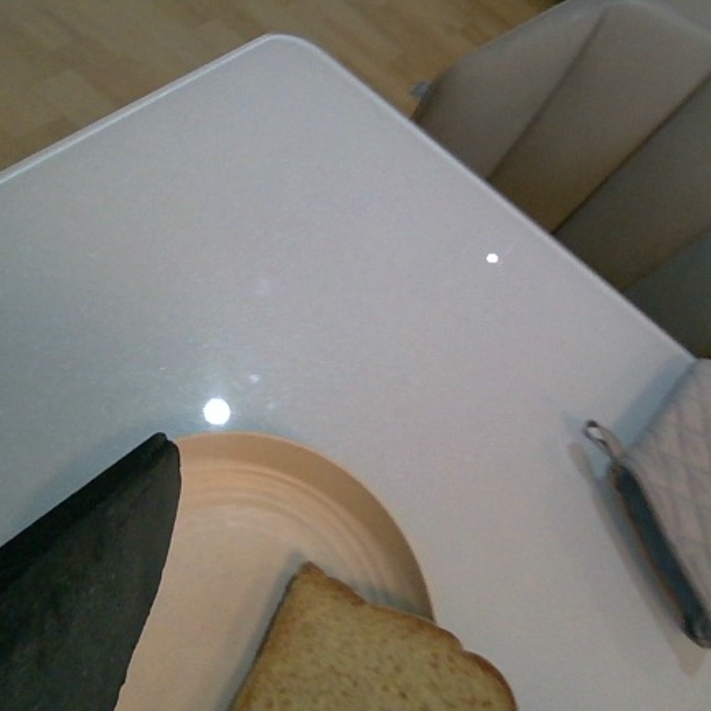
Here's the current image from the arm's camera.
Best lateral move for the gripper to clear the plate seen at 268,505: right.
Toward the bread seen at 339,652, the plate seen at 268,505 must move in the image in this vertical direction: down.
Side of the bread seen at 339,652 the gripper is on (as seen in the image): right
